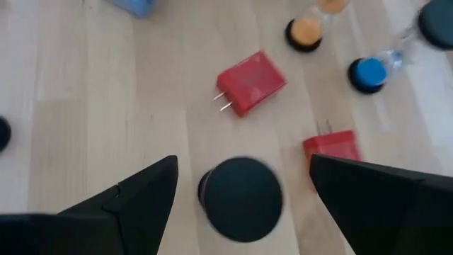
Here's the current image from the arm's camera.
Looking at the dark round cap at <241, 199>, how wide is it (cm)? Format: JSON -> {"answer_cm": 4}
